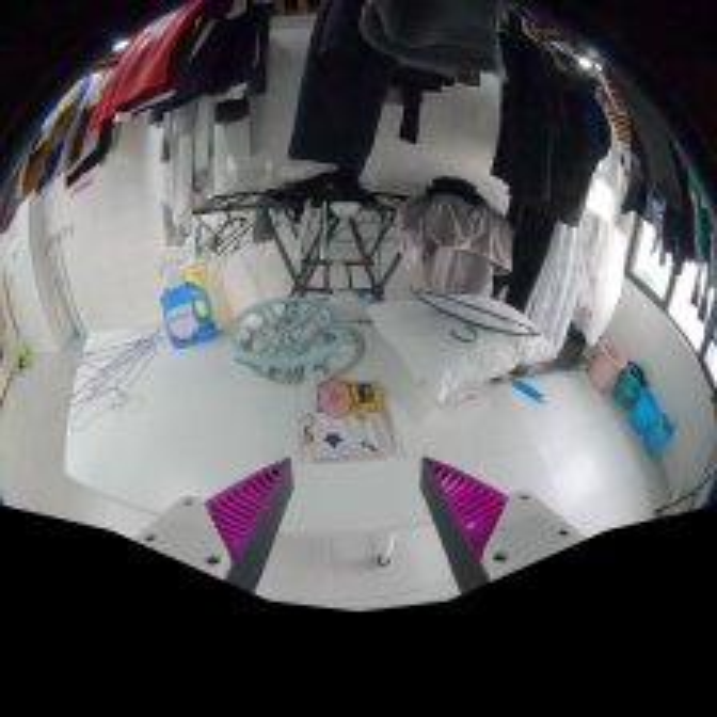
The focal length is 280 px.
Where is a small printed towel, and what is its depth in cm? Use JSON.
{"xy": [340, 420], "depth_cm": 55.7}
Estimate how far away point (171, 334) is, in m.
0.671
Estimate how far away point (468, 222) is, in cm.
106.7
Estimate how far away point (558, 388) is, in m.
1.911
